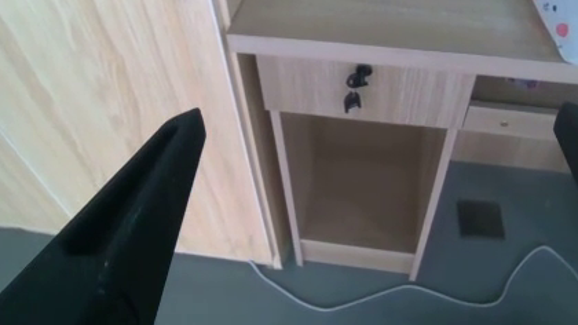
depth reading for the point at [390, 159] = 103.4 cm
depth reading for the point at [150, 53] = 56.2 cm
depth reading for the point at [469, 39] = 49.1 cm
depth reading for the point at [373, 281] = 99.3 cm
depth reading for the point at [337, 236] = 94.2 cm
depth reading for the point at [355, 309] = 96.5 cm
